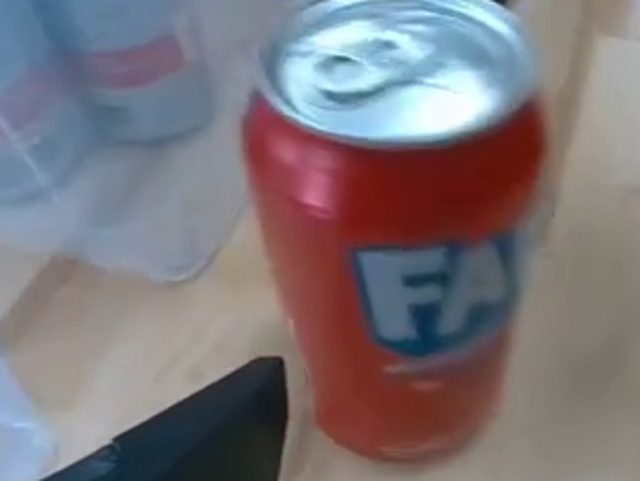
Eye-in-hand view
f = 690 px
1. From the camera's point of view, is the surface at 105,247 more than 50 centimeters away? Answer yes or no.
no
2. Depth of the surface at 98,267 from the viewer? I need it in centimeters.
Looks like 27.0 centimeters.
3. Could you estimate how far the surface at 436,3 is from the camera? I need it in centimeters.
Depth: 14.3 centimeters.
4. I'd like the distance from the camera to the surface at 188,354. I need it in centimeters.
24.0 centimeters, roughly.
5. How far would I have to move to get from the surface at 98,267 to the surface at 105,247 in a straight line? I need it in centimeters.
Close to 1.0 centimeters.
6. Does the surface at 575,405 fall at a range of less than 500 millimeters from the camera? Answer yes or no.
yes
